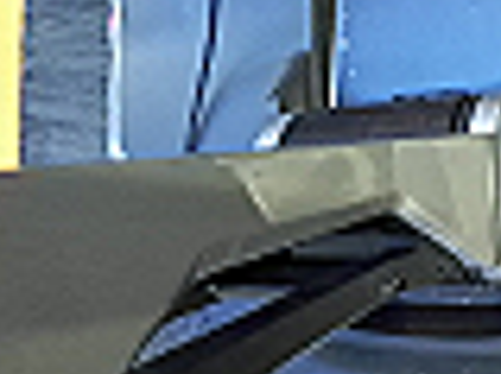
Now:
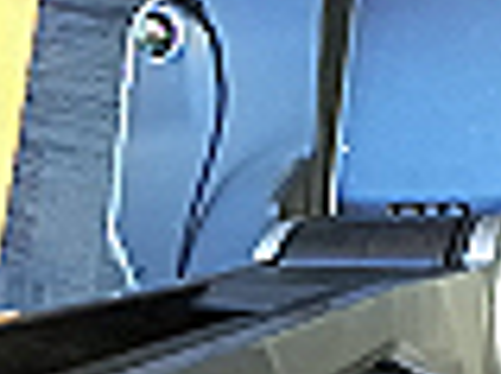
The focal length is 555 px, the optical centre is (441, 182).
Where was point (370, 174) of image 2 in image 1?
[370, 68]
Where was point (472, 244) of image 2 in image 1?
[472, 123]
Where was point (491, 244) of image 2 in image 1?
[492, 121]
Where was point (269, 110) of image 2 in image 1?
[263, 9]
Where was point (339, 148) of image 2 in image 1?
[337, 45]
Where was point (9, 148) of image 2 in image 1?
[9, 83]
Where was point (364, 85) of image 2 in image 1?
out of view
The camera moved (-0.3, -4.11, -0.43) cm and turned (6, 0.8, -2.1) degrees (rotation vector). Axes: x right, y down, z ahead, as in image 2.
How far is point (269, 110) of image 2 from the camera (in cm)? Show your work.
Same point in image 1: (263, 9)
Lens distortion: small
Without the rotation = (263, 9) rotated by (-6, -0.8, 2.1) degrees = (265, 64)
Parallax in y = 64 - 110 = -46 px
Pixels from centre = 64 - 182 = -118 px
Depth = (focal length * move down - pixels from centre * move ahead) / parallax = (555 * (-4.11) - (-118) * (-0.43)) / (-46) = (-2281.05 - 50.74) / (-46) = -2331.79 / (-46) = 50.7 cm
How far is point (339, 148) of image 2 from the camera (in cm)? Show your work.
Same point in image 1: (337, 45)
Lens distortion: small
Without the rotation = (337, 45) rotated by (-6, -0.8, 2.1) degrees = (335, 101)
Parallax in y = 101 - 148 = -47 px
Pixels from centre = 101 - 182 = -81 px
Depth = (focal length * move down - pixels from centre * move ahead) / parallax = (555 * (-4.11) - (-81) * (-0.43)) / (-47) = (-2281.05 - 34.83) / (-47) = -2315.88 / (-47) = 49.3 cm
